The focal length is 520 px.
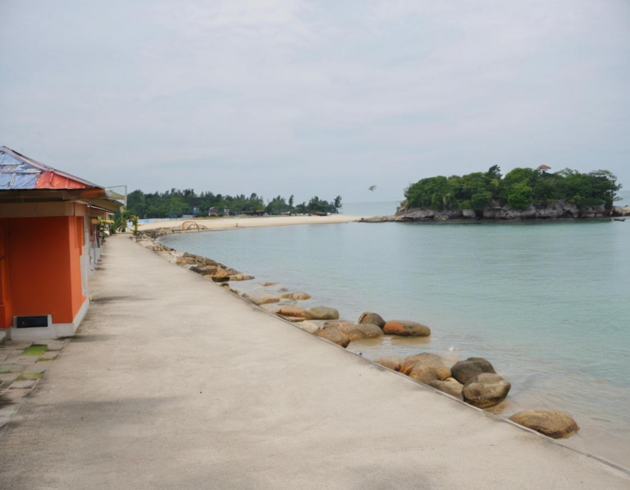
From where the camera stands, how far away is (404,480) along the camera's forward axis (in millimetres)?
3939

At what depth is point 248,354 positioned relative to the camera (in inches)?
304

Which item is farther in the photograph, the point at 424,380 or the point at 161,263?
the point at 161,263

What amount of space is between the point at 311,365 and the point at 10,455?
3.78 metres

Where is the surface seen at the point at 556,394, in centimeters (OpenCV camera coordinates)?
(399, 247, 856)

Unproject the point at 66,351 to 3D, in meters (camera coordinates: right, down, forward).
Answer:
(-3.73, 1.60, 7.77)

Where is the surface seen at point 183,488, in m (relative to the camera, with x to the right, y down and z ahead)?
(-0.97, 1.79, 3.82)

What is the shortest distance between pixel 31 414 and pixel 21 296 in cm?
356

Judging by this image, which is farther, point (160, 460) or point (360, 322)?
point (360, 322)

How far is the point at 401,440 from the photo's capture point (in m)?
4.68

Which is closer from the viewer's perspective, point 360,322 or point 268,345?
point 268,345

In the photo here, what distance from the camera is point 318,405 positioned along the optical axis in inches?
221

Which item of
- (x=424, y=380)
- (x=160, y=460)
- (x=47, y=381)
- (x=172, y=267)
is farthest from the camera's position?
(x=172, y=267)

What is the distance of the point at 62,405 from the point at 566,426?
5.78m

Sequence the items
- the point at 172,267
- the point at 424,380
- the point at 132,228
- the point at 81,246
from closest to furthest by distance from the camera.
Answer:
the point at 424,380, the point at 81,246, the point at 172,267, the point at 132,228

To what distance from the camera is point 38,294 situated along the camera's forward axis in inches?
328

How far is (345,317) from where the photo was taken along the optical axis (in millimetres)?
15562

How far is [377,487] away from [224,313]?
7.77 meters

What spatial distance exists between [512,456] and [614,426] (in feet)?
12.7

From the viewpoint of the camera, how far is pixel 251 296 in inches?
698

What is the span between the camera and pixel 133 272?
19.1m

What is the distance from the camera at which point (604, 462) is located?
4297mm

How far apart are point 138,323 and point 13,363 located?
2941 millimetres
